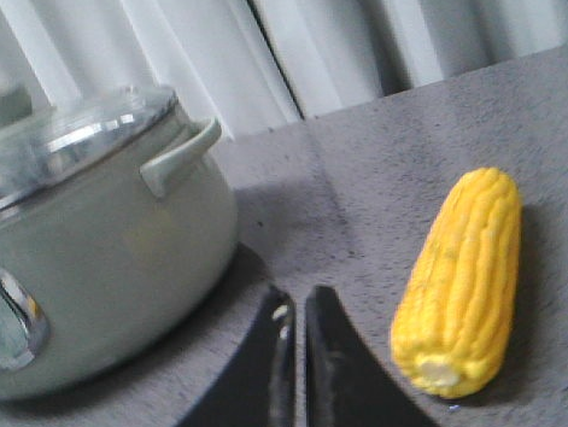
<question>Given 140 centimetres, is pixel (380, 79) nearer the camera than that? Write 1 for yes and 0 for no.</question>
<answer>1</answer>
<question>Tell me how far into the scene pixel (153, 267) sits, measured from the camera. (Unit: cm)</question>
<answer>38.8 centimetres.</answer>
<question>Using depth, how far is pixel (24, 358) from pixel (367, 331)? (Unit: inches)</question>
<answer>8.2 inches.</answer>
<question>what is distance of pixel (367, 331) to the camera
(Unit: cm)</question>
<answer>34.8 centimetres.</answer>
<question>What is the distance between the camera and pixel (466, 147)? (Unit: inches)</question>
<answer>19.5 inches.</answer>
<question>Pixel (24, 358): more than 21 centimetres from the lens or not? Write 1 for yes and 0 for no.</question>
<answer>1</answer>
